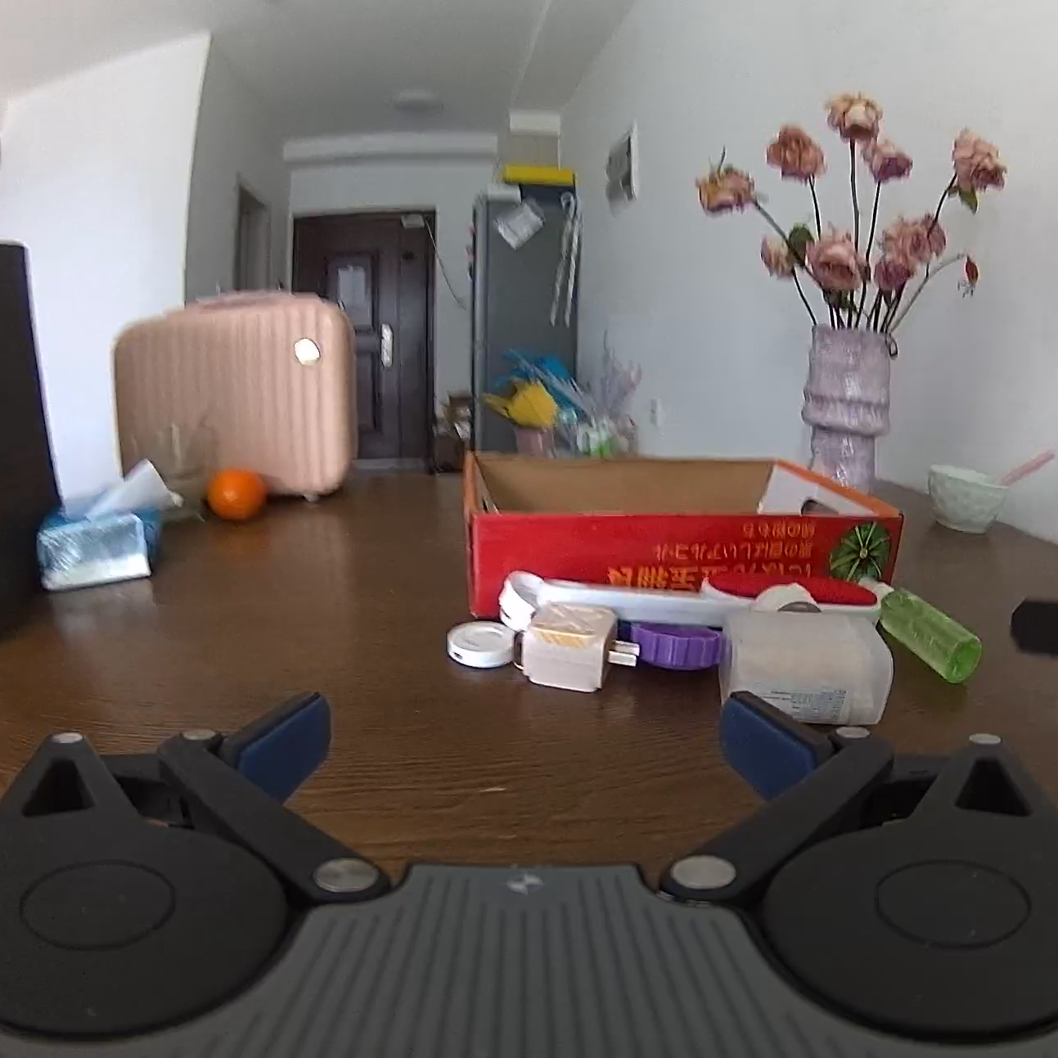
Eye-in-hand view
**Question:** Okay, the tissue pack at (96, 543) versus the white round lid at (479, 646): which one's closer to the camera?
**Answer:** the white round lid

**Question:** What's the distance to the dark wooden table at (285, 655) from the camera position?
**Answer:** approximately 34.2 cm

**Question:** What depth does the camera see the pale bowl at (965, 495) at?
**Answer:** approximately 60.8 cm

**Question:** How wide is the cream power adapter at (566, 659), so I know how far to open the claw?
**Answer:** approximately 6.4 cm

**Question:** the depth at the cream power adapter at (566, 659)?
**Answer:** approximately 30.9 cm

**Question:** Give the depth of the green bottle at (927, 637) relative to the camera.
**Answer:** approximately 31.8 cm

